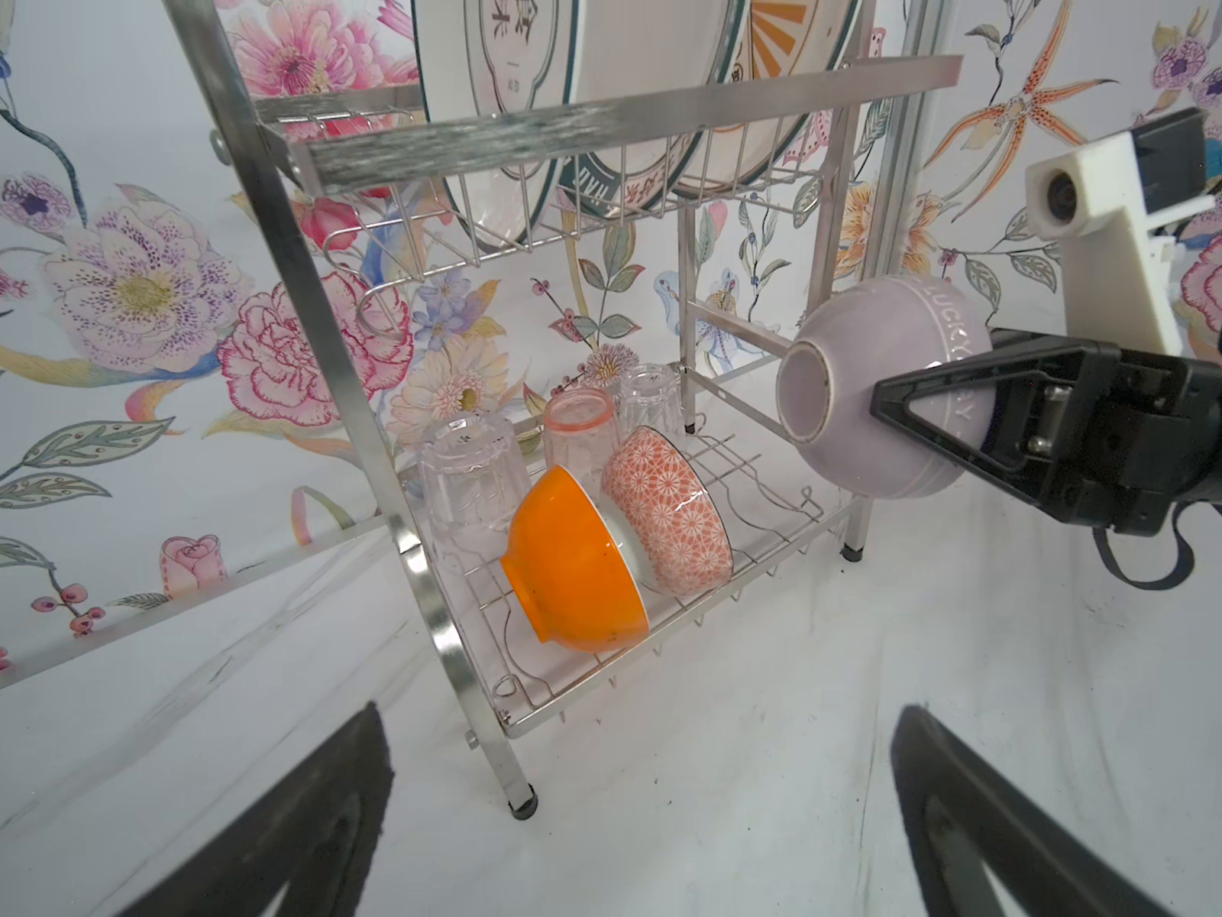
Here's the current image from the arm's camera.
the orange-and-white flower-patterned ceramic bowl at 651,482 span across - 4.9 cm.
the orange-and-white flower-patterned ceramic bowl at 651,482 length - 10.2 cm.
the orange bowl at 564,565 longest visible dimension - 9.7 cm.
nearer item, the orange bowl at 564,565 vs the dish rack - The dish rack.
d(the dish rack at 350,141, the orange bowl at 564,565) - 20.5 cm.
